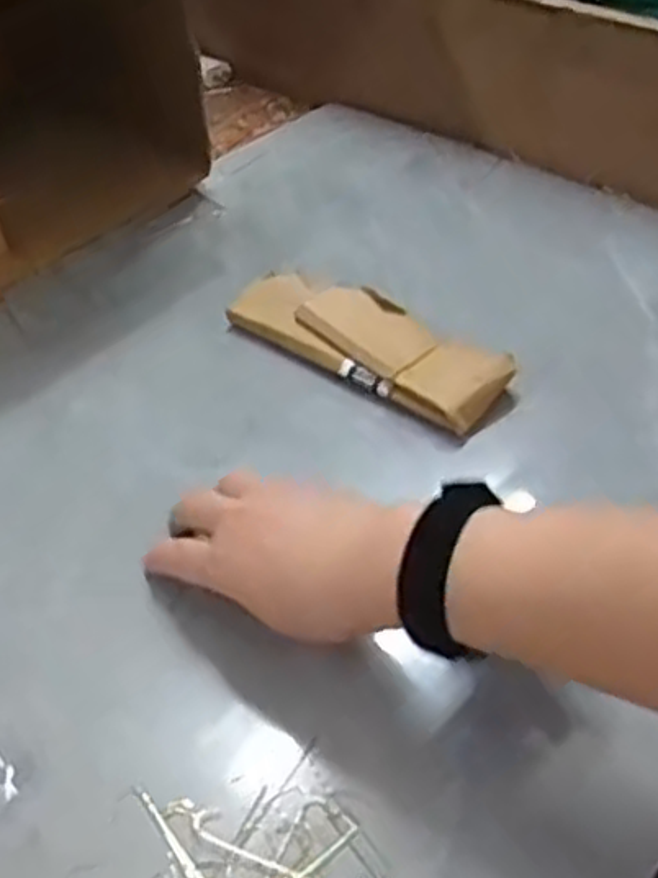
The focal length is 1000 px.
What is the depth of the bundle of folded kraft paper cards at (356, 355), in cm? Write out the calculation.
Edge pixels: (251, 283), (497, 405)
True size ≈ 18.0 cm
Size in pixels = √((497 − 251)² + (405 − 283)²) = 275 px
Depth = focal length × true size ÷ size in pixels = 1000 × 18.0 ÷ 275 = 65.5 cm
